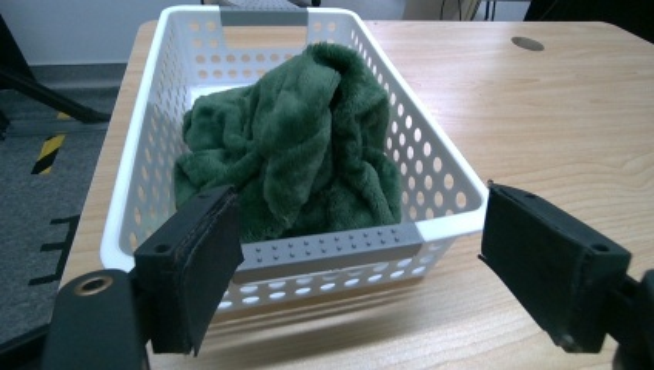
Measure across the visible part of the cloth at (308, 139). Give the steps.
Physical size ≈ 13.6 cm
Endpoints: (181, 157), (384, 129)
Size in pixels = √((384 - 181)² + (157 - 129)²) = 205 px
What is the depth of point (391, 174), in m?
0.209
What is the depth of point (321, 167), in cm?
19.8
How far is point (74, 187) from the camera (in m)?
0.967
